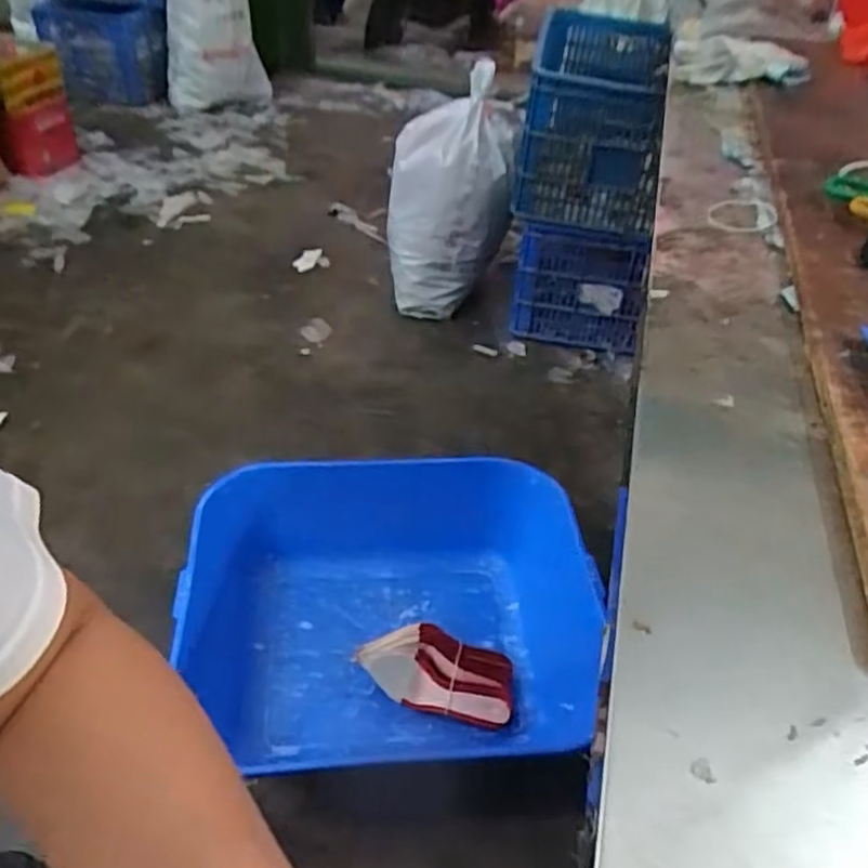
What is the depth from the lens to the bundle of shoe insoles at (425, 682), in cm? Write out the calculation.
Opposite edges: (358, 648), (513, 701)
Real span parallel to the image plane ≈ 24.5 cm
Span in pixels = √((513 − 358)² + (701 − 648)²) = 164 px
Focal length ≈ 750 px
Distance from the camera = focal length × real span / span in pixels = 750 × 24.5 / 164 = 112.0 cm
